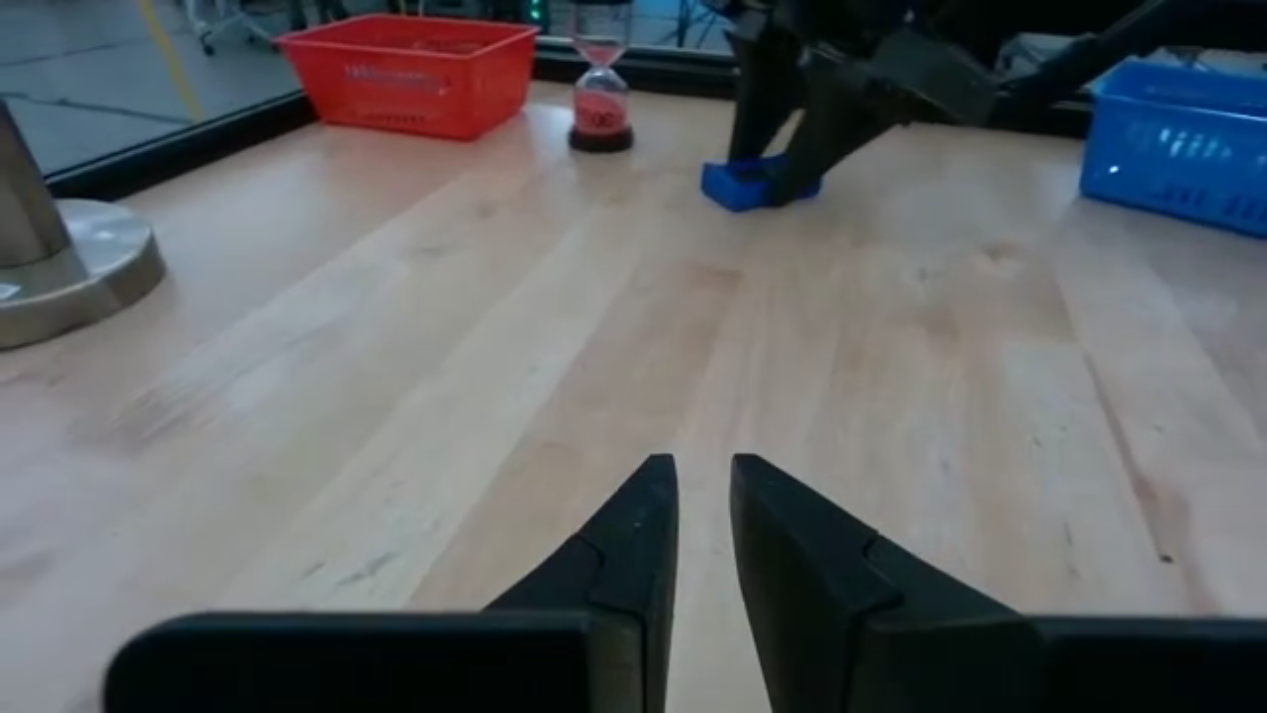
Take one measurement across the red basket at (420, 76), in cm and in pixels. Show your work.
Physical size ≈ 15.9 cm
Edge pixels: (293, 66), (526, 85)
Size in pixels = √((526 − 293)² + (85 − 66)²) = 234 px
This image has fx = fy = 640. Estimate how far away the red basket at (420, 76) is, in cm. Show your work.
Distance from the camera = focal length × physical size ÷ size in pixels = 640 × 15.9 ÷ 234 = 43.5 cm
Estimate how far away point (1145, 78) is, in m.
0.408
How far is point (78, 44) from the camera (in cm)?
396.5
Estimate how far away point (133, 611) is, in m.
0.158
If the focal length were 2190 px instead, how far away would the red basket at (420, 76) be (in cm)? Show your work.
Distance from the camera = focal length × physical size ÷ size in pixels = 2190 × 15.9 ÷ 234 = 148.8 cm
